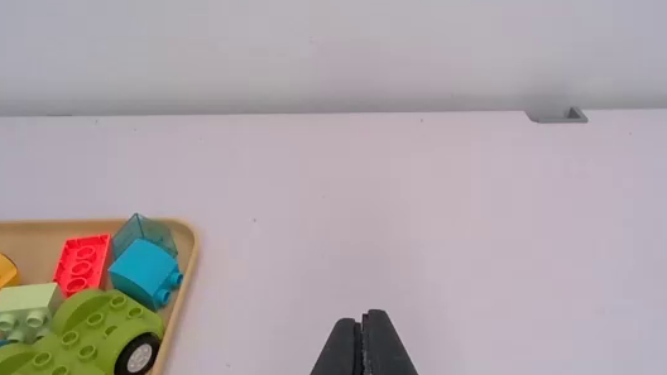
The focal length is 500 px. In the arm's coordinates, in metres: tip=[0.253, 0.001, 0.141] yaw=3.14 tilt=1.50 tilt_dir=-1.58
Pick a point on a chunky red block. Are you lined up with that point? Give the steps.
Chunky red block: at (85, 255)
Where the gripper would land, going straight down: below the picture
Gap right in the picture ≈ -0.192 m
Gap up in the picture ≈ 0.199 m
Picture right, in the arm's axes = (cos(yaw), sin(yaw)) = (cos(3.14), sin(3.14)) = (-1.000, 0.002)
Picture up, in the arm's axes = (-sin(yaw), cos(yaw)) = (-0.002, -1.000)
Move = gap right × picture right + gap up × picture up = -0.192 × (-1.000, 0.002) + 0.199 × (-0.002, -1.000) = (0.192, -0.199) m
New position = tip + move = (0.253, 0.001) + (0.192, -0.199) = (0.445, -0.198) m
Length of the move = √(0.192² + (-0.199)²) = 0.277 m
Lined up (within 0.02 m)? 0.277 ≥ 0.02, so no
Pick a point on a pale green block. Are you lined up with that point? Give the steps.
Pale green block: at (23, 309)
Where the gripper would land, going straight down: below the picture
Gap right in the picture ≈ -0.197 m
Gap up in the picture ≈ 0.139 m
Picture right, in the arm's axes = (cos(yaw), sin(yaw)) = (cos(3.14), sin(3.14)) = (-1.000, 0.002)
Picture up, in the arm's axes = (-sin(yaw), cos(yaw)) = (-0.002, -1.000)
Move = gap right × picture right + gap up × picture up = -0.197 × (-1.000, 0.002) + 0.139 × (-0.002, -1.000) = (0.197, -0.139) m
New position = tip + move = (0.253, 0.001) + (0.197, -0.139) = (0.450, -0.138) m
Length of the move = √(0.197² + (-0.139)²) = 0.241 m
Lined up (within 0.02 m)? 0.241 ≥ 0.02, so no
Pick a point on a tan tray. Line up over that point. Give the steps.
Tan tray: at (30, 243)
Where the gripper would land, going straight down: below the picture
Gap right in the picture ≈ -0.249 m
Gap up in the picture ≈ 0.225 m
Picture right, in the arm's axes = (cos(yaw), sin(yaw)) = (cos(3.14), sin(3.14)) = (-1.000, 0.002)
Picture up, in the arm's axes = (-sin(yaw), cos(yaw)) = (-0.002, -1.000)
Move = gap right × picture right + gap up × picture up = -0.249 × (-1.000, 0.002) + 0.225 × (-0.002, -1.000) = (0.249, -0.225) m
New position = tip + move = (0.253, 0.001) + (0.249, -0.225) = (0.502, -0.224) m
Length of the move = √(0.249² + (-0.225)²) = 0.336 m
Lined up already (within 0.02 m)? 0.336 ≥ 0.02, so no
